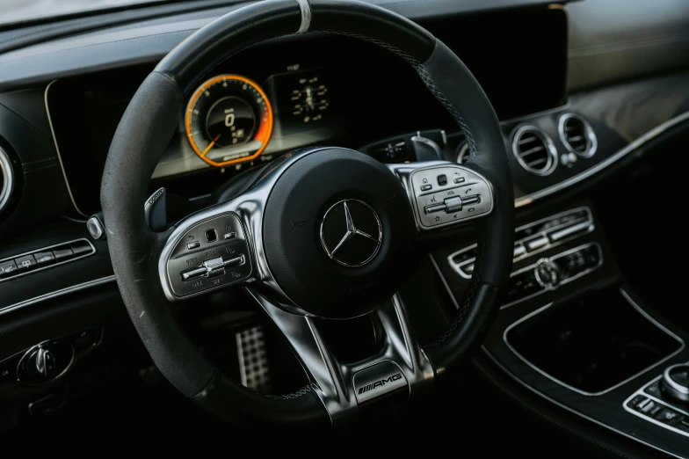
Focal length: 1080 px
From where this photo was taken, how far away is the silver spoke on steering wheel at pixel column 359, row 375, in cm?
98.9 cm.
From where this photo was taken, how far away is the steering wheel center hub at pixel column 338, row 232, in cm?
95.9 cm.
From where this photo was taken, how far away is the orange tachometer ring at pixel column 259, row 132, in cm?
118.0 cm.
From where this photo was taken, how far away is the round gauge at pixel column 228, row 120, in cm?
114.1 cm.
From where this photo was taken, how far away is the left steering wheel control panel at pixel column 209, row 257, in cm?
93.6 cm.
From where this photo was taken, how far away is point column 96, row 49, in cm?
107.3 cm.
